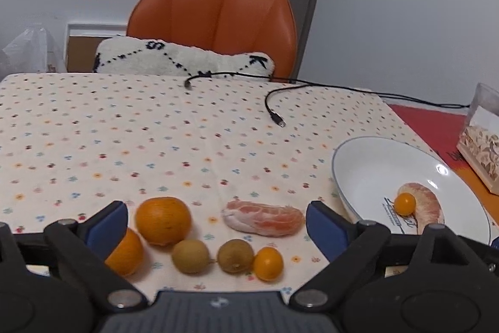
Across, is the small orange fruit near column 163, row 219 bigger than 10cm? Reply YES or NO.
NO.
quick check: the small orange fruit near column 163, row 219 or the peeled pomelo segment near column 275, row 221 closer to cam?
The small orange fruit.
